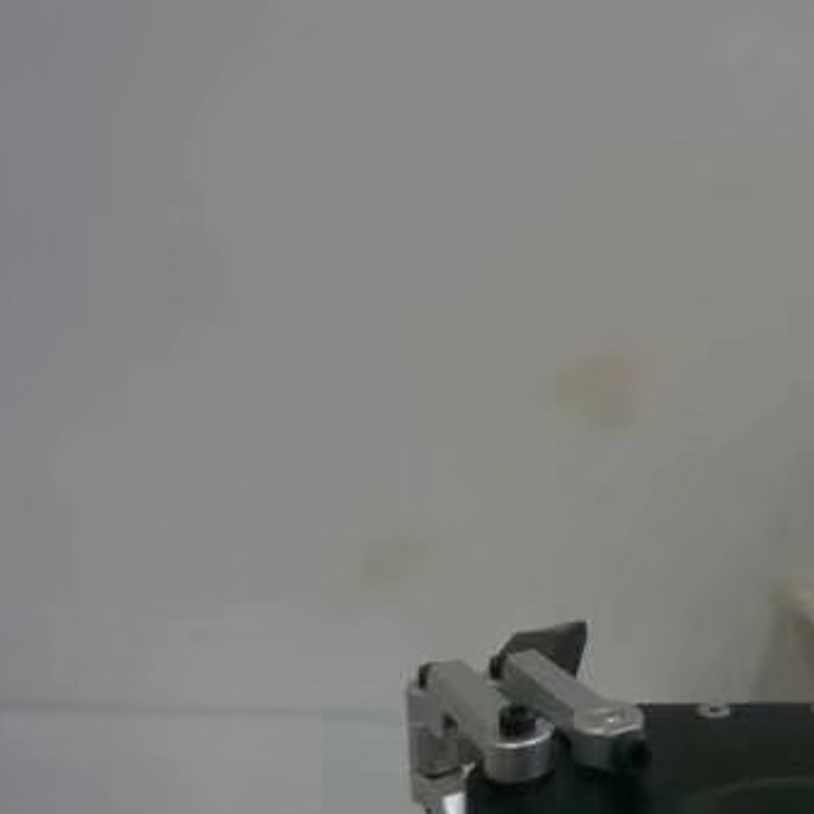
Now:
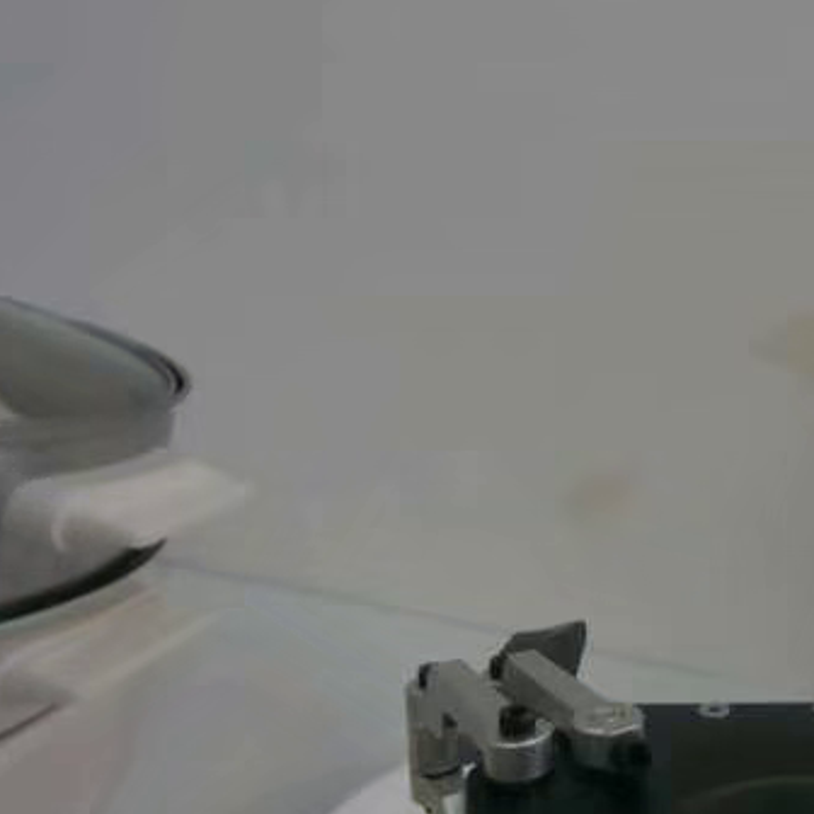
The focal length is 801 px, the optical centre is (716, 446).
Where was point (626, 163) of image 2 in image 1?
[377, 226]
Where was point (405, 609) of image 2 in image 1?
[185, 711]
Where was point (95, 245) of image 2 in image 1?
out of view
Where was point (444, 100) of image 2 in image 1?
[169, 176]
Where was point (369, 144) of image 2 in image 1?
[86, 226]
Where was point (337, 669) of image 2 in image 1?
[94, 792]
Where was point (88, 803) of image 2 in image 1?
out of view
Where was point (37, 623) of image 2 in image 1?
out of view
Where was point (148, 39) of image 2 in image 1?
out of view
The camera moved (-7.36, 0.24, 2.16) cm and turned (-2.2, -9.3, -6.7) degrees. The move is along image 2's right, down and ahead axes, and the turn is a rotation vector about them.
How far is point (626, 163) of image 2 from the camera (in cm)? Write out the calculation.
Match in image 1: (377, 226)
Lens distortion: small
Corrected for the turn = (377, 226) rotated by (2.2, 9.3, 6.7) degrees = (546, 175)
Shift in x = 546 - 626 = -80 px
Pixels from centre = 546 - 716 = -170 px
Depth = (focal length * move right - pixels from centre * move ahead) / shift = (801 * (-7.36) - (-170) * 2.16) / (-80) = (-5895.36 - (-367.2)) / (-80) = -5528.16 / (-80) = 69.1 cm
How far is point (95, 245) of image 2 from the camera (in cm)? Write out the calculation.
Match in image 1: out of view, so can't triangulate
Depth ~ 62.2 cm
